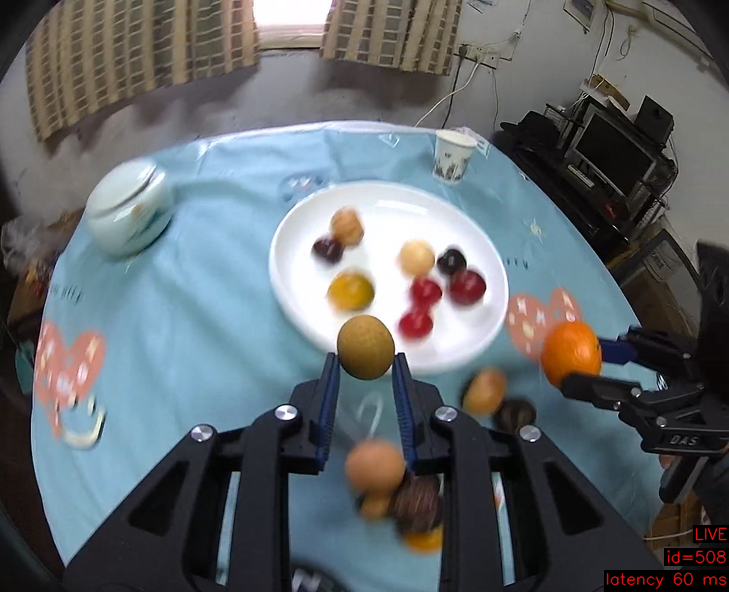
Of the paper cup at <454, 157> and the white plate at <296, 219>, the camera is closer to the white plate.
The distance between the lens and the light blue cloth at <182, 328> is 22.8 cm.
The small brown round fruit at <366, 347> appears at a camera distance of 12.2 cm.
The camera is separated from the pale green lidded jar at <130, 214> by 22.8 cm.
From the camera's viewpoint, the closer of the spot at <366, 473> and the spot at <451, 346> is the spot at <366, 473>.
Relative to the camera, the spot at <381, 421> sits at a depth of 21.3 cm.
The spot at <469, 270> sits 26.9 cm from the camera.
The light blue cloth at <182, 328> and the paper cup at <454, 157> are 43.8 cm apart.
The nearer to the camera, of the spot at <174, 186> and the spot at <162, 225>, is the spot at <162, 225>.
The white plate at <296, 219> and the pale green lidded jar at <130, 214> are 20.5 cm apart.
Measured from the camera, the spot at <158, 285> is 24.8 cm away.
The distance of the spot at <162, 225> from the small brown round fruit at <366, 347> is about 32.3 cm.
